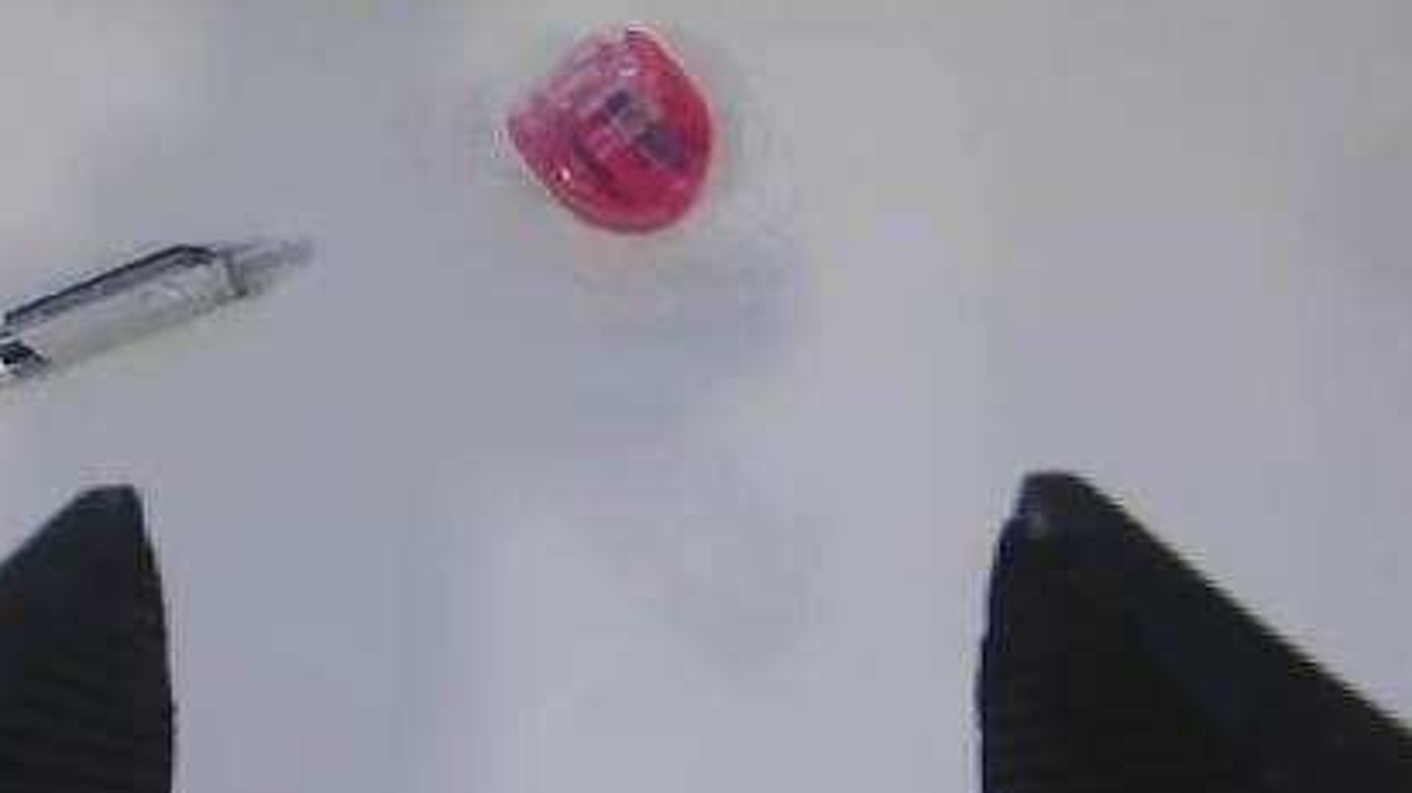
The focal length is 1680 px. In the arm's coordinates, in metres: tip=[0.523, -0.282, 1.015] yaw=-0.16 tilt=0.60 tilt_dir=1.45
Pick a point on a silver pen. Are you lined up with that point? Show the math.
Silver pen: at (180, 283)
Spot straight below the gripper: (569, 495)
Gap right in the image ≈ -0.081 m
Gap up in the image ≈ 0.045 m
Image right, in the arm's axes = (cos(yaw), sin(yaw)) = (cos(-0.16), sin(-0.16)) = (0.987, -0.159)
Image up, in the arm's axes = (-sin(yaw), cos(yaw)) = (0.159, 0.987)
Move = gap right · image right + gap up · image up = -0.081 · (0.987, -0.159) + 0.045 · (0.159, 0.987) = (-0.073, 0.057) m
Target = tip + move = (0.523, -0.282) + (-0.073, 0.057) = (0.450, -0.225) m
Length of the move = √((-0.073)² + 0.057²) = 0.093 m
Lined up (within 0.02 m)? 0.093 ≥ 0.02, so no
